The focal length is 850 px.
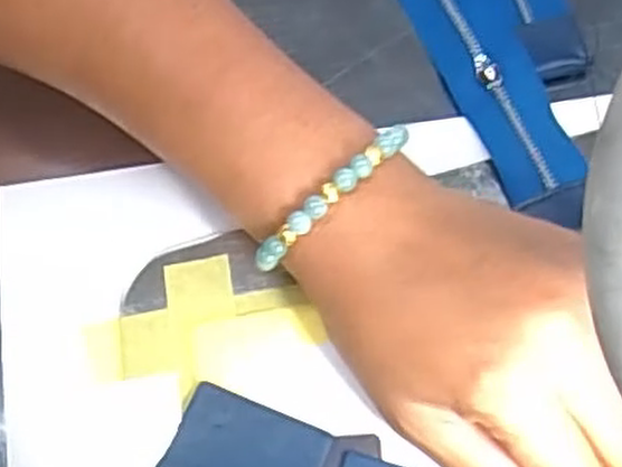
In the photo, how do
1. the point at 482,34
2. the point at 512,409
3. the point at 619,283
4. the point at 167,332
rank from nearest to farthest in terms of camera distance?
the point at 619,283
the point at 512,409
the point at 167,332
the point at 482,34

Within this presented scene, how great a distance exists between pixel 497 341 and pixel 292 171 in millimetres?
84

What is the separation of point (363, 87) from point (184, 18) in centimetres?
8.9

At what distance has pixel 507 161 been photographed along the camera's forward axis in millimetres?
324

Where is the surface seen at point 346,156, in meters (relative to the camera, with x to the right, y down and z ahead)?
(0.011, -0.024, 0.272)

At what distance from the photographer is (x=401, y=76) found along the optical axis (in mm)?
340

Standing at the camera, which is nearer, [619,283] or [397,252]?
[619,283]

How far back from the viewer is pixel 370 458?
0.284 metres

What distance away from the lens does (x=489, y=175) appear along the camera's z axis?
323 mm

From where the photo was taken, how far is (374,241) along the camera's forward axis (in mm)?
263

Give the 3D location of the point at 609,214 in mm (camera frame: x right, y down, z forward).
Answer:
(40, -2, 113)

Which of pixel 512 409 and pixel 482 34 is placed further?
pixel 482 34

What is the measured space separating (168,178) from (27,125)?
0.288 feet

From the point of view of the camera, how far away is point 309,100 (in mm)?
279

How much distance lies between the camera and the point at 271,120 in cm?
27.2

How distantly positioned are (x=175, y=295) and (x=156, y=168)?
53 millimetres

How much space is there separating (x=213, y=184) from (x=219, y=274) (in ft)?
0.153

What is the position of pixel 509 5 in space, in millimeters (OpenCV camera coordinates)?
(79, -90, 346)

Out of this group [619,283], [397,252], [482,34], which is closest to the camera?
[619,283]

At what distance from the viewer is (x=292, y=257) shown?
27.9 centimetres

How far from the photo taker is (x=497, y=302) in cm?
23.8

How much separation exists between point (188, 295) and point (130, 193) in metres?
0.050
